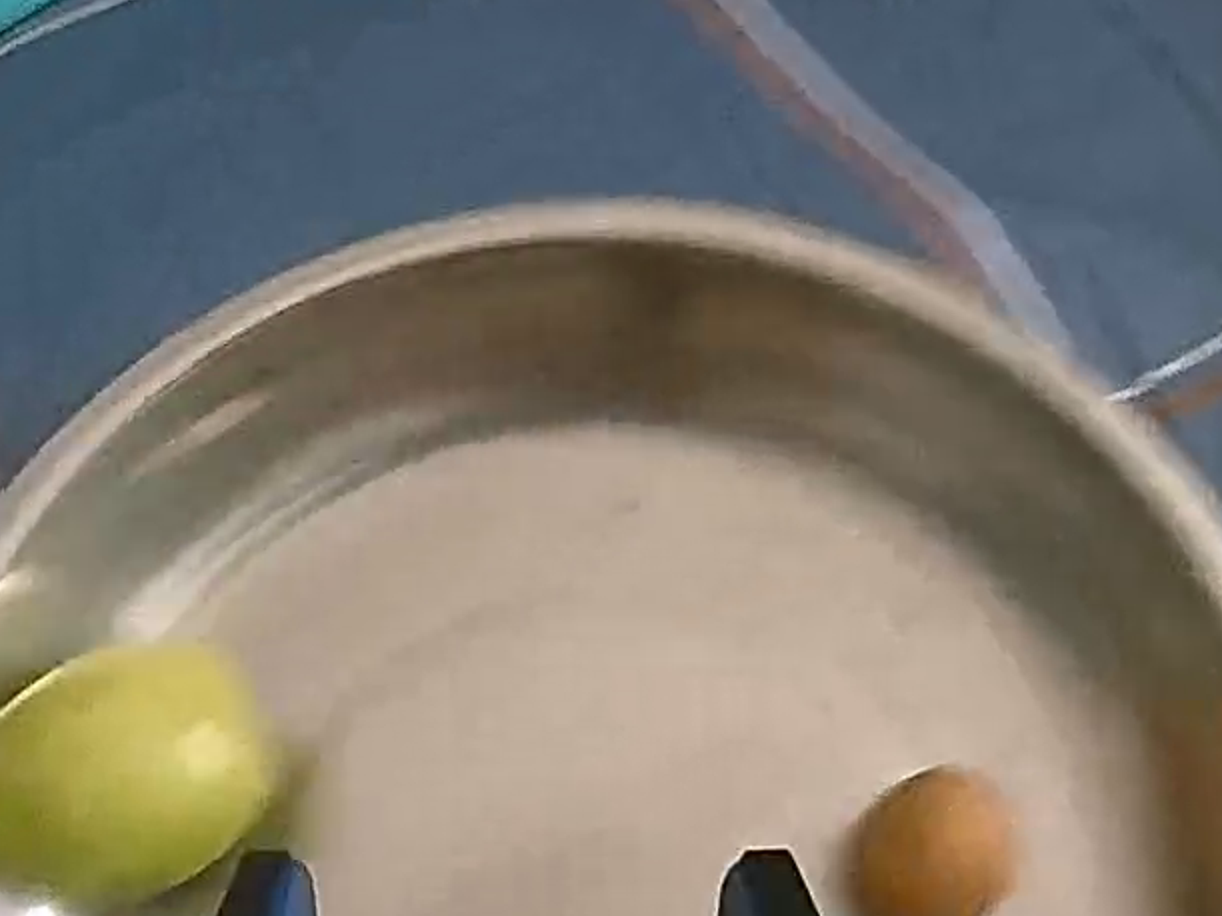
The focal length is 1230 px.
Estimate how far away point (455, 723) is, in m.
0.209
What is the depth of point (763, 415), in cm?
21.7
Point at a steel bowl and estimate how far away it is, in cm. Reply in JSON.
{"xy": [595, 545], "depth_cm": 21.8}
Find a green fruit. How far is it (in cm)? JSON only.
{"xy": [129, 771], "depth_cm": 17.5}
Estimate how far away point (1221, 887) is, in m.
0.168
